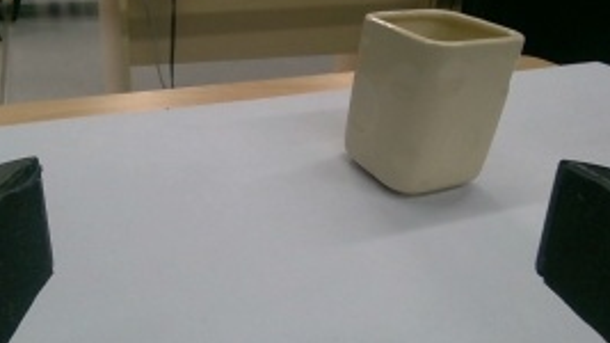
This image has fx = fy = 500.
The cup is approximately 3.8 inches in width.
